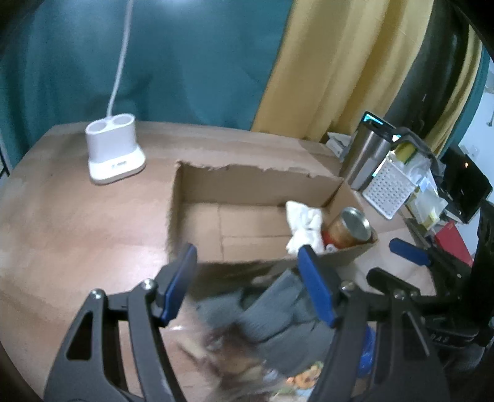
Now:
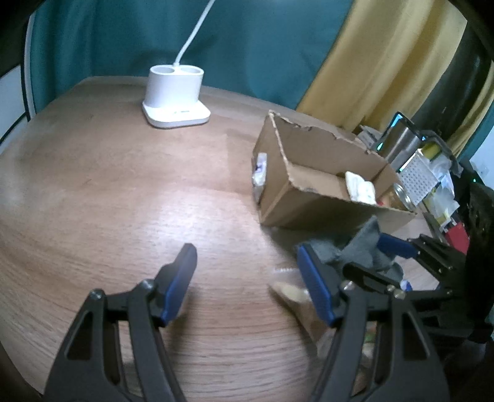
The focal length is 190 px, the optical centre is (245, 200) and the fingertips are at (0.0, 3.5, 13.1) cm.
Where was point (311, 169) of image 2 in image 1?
[244, 205]
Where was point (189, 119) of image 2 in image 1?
[125, 171]
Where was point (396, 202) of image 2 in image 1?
[344, 233]
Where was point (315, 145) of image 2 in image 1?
[239, 183]
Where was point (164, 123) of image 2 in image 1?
[103, 180]
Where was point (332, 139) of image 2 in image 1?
[258, 172]
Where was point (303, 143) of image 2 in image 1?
[224, 183]
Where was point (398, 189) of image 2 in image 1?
[352, 214]
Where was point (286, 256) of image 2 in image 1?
[188, 313]
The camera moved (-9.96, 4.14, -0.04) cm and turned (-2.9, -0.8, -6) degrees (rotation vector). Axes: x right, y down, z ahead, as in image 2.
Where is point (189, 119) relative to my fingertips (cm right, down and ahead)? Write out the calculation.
Match in image 1: (125, 171)
Lens distortion: too large to triangulate
Depth by eye ≈ 25.2 cm
Right of the camera ≈ -8.3 cm
Down from the camera ≈ -11.9 cm
From the fingertips = (right, down, depth) − fingertips = (-8.3, -11.9, 25.2) − (0.0, 3.5, 13.1) = (-8.3, -15.4, 12.1) cm
Between the fingers? no
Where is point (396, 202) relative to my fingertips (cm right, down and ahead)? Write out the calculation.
Match in image 1: (344, 233)
Lens distortion: too large to triangulate
Depth by eye ≈ 21.2 cm
Right of the camera ≈ 21.9 cm
Down from the camera ≈ 0.3 cm
From the fingertips = (right, down, depth) − fingertips = (21.9, 0.3, 21.2) − (0.0, 3.5, 13.1) = (21.9, -3.2, 8.1) cm
Between the fingers? no
